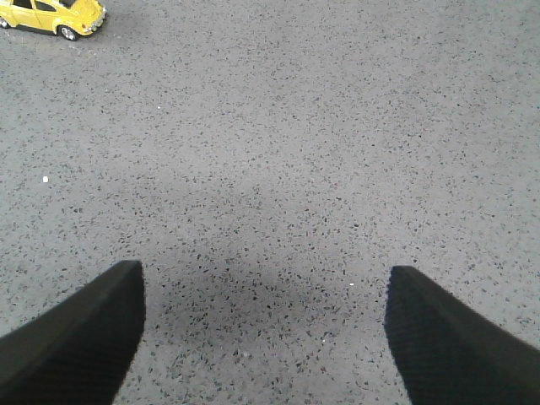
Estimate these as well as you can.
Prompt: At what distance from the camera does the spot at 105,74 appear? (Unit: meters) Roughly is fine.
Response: It's 0.37m away.

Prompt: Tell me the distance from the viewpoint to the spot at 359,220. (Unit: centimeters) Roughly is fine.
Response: I'd say 30cm.

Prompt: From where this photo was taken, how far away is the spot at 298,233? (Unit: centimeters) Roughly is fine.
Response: It's about 29cm away.

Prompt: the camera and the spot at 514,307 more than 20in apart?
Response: Nope.

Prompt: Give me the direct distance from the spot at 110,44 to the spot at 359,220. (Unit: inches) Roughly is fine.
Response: It comes to 11in.

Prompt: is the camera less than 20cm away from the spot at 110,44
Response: Nope.

